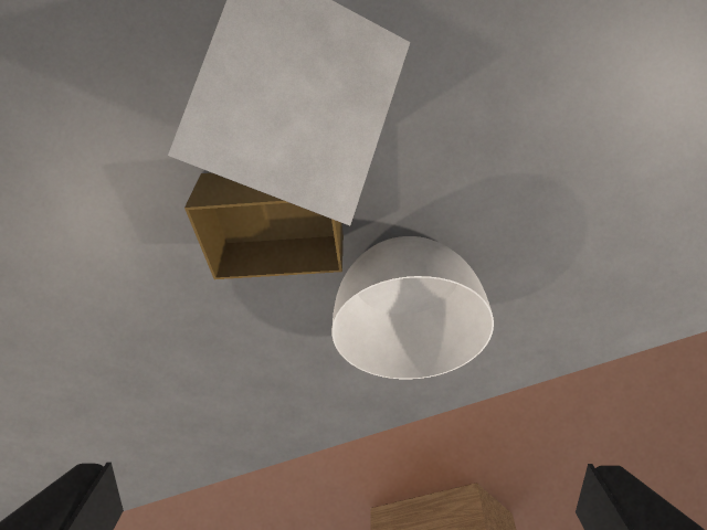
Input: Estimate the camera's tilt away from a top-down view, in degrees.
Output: 42 deg
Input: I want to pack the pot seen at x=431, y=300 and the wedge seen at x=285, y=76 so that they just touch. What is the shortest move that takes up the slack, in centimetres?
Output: 7cm
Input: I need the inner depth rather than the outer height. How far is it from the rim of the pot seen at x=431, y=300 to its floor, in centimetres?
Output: 6cm
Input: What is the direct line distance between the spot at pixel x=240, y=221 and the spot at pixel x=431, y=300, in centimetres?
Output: 20cm
